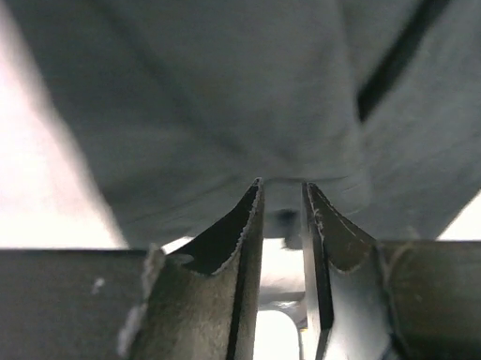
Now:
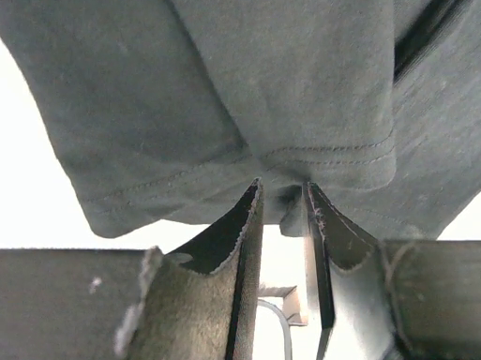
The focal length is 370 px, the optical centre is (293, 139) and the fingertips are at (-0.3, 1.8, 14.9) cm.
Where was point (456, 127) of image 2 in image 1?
[433, 151]
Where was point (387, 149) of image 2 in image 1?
[359, 179]
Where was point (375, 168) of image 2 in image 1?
[351, 195]
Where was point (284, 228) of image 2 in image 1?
[287, 241]
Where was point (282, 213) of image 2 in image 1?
[285, 228]
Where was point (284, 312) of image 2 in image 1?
[297, 316]
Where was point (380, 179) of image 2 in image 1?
[357, 204]
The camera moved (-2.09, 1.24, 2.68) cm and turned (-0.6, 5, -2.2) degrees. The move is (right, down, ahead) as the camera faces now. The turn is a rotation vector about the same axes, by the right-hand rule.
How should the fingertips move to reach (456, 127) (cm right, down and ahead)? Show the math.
In image 1: (433, 151)
Lens distortion: small
Corrected for the turn = (433, 151) rotated by (0.6, -5, 2.2) degrees = (397, 151)
Shift in x = 397 − 456 = -59 px
Pixels from centre = 397 − 293 = 104 px
Depth = (focal length × move right − pixels from centre × move ahead) ÷ shift = (370 × (-2.09) − 104 × 2.68) ÷ (-59) = (-773.3 − 278.72) ÷ (-59) = -1052.02 ÷ (-59) = 17.8 cm
Right of the camera = (x − centre x) × depth ÷ focal length = (456 − 293) × 17.8 ÷ 370 = 7.8 cm
Down from the camera = (y − centre y) × depth ÷ focal length = (127 − 139) × 17.8 ÷ 370 = -0.6 cm
Offset = (right, down, depth) − fingertips = (7.8, -0.6, 17.8) − (-0.3, 1.8, 14.9) = (8.1, -2.4, 2.9) cm
Between the fingers? no
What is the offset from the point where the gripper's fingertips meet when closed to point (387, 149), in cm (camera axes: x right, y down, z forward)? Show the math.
In image 1: (359, 179)
Lens distortion: small
Corrected for the turn = (359, 179) rotated by (0.6, -5, 2.2) degrees = (325, 177)
Shift in x = 325 − 387 = -62 px
Pixels from centre = 325 − 293 = 32 px
Depth = (focal length × move right − pixels from centre × move ahead) ÷ shift = (370 × (-2.09) − 32 × 2.68) ÷ (-62) = (-773.3 − 85.76) ÷ (-62) = -859.06 ÷ (-62) = 13.9 cm
Right of the camera = (x − centre x) × depth ÷ focal length = (387 − 293) × 13.9 ÷ 370 = 3.5 cm
Down from the camera = (y − centre y) × depth ÷ focal length = (149 − 139) × 13.9 ÷ 370 = 0.4 cm
Offset = (right, down, depth) − fingertips = (3.5, 0.4, 13.9) − (-0.3, 1.8, 14.9) = (3.8, -1.4, -1.0) cm
Between the fingers? maybe
